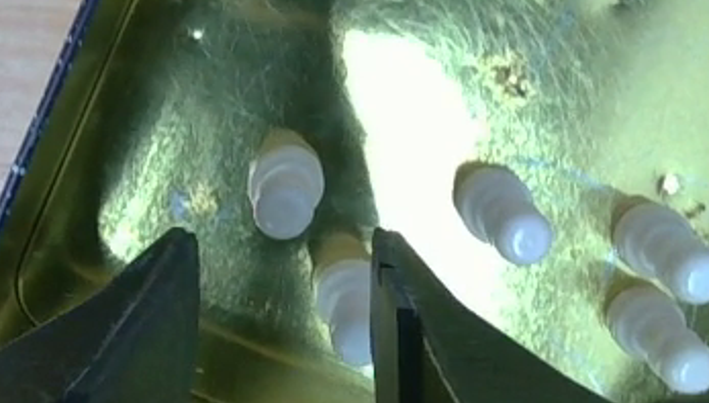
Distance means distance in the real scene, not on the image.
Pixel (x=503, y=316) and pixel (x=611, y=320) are 24mm apart.
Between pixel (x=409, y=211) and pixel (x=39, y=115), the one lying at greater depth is pixel (x=409, y=211).
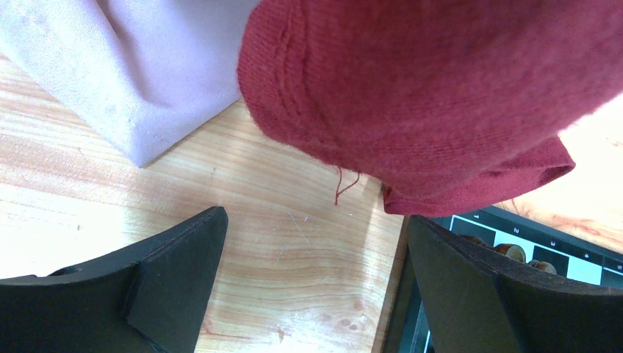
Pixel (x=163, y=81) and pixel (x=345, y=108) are 123mm apart.
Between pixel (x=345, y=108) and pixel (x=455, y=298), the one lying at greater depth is pixel (x=455, y=298).
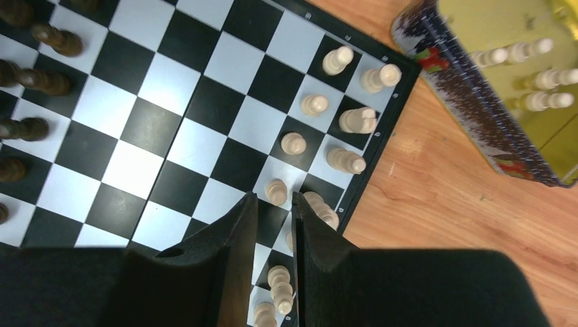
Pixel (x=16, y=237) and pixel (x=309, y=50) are 235mm apart.
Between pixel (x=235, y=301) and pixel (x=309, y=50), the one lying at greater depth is pixel (x=309, y=50).
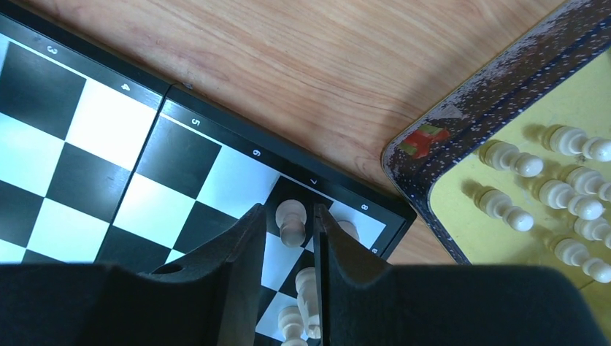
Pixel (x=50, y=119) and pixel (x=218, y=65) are 79mm apart.
